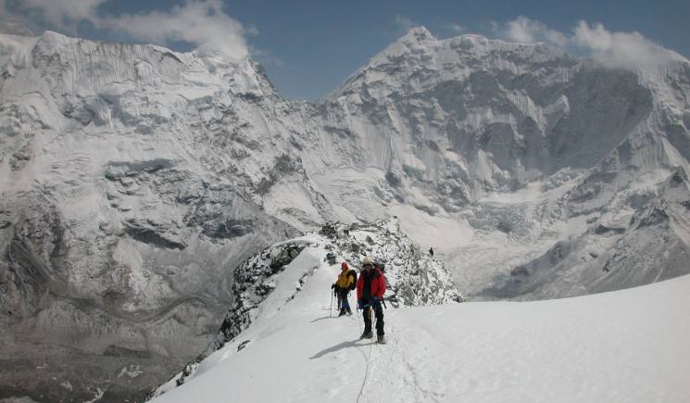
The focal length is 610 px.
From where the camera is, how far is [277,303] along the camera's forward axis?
5275 centimetres

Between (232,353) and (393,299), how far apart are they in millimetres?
18372

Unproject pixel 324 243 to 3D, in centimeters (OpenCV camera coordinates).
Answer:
(-205, 420, 6181)

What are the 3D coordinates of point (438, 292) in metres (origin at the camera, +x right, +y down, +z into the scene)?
(11.67, 11.32, 76.56)

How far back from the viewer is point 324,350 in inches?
963

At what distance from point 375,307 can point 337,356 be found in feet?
8.91

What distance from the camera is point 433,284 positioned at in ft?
252

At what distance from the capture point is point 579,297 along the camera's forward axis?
28.7m

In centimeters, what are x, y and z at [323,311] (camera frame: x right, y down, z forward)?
(-140, 726, 4041)

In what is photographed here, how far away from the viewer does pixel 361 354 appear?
2275 centimetres

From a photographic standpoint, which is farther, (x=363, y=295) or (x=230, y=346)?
(x=230, y=346)

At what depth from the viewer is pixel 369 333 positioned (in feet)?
82.5

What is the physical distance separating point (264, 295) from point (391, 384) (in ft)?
132

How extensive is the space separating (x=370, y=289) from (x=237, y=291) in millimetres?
40566

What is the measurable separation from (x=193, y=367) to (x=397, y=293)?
19503 millimetres

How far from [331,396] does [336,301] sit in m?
25.9

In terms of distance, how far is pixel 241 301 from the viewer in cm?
6031

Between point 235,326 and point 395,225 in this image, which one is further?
point 395,225

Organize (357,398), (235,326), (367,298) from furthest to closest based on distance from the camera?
1. (235,326)
2. (367,298)
3. (357,398)

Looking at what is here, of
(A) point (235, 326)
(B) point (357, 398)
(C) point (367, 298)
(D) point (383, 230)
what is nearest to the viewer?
(B) point (357, 398)

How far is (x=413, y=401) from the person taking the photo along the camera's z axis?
17.0m

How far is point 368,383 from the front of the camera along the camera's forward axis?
19.1m

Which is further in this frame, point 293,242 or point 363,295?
point 293,242
